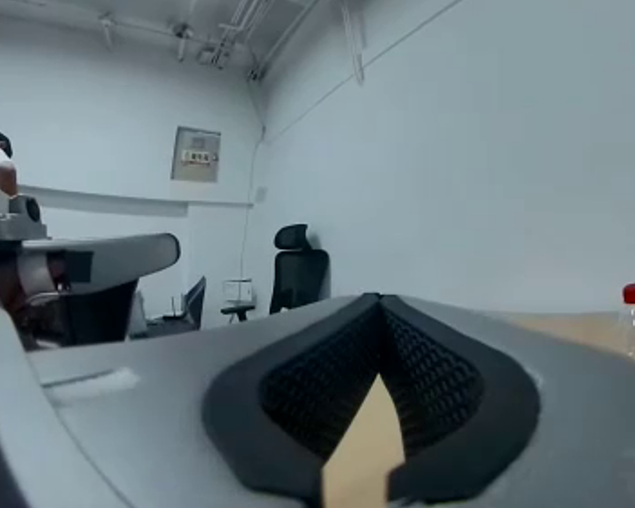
How far is pixel (248,15) from me, looking through this camera?
I'd estimate 1.75 m.

Less than 3.1 m from the camera: is that where pixel (371,98) is?
Yes.

What's the straight distance from pixel (248,15) over to pixel (140,172)?
1.69 m

